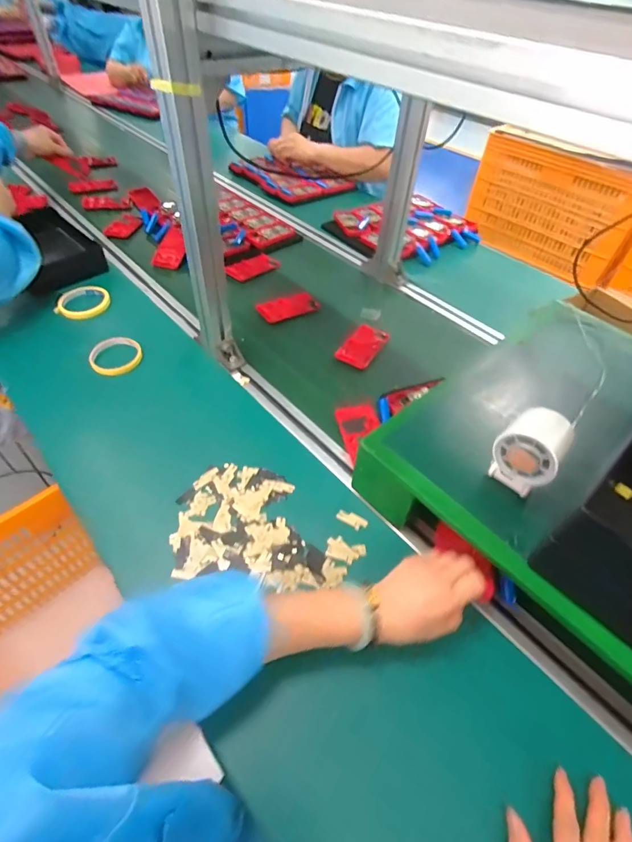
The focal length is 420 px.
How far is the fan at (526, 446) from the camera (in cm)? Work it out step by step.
Opposite edges: (558, 412), (508, 488)
Real span ≈ 9.7 cm
Apparent span = √((558 − 508)² + (488 − 412)²) = 91 px
Distance from the camera = focal length × real span / apparent span = 420 × 9.7 / 91 = 44.8 cm
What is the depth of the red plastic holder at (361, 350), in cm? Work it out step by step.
Opposite edges: (376, 328), (347, 365)
Real span ≈ 8.9 cm
Apparent span = √((376 − 347)² + (365 − 328)²) = 47 px
Distance from the camera = focal length × real span / apparent span = 420 × 8.9 / 47 = 79.5 cm
